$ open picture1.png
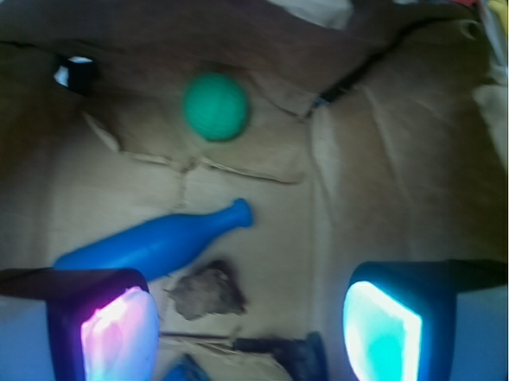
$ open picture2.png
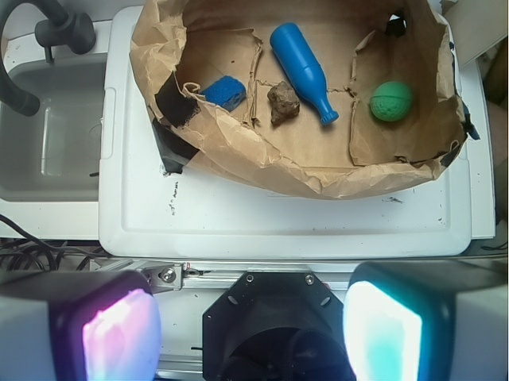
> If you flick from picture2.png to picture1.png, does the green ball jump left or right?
Left.
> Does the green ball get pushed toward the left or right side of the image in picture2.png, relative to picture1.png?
Right.
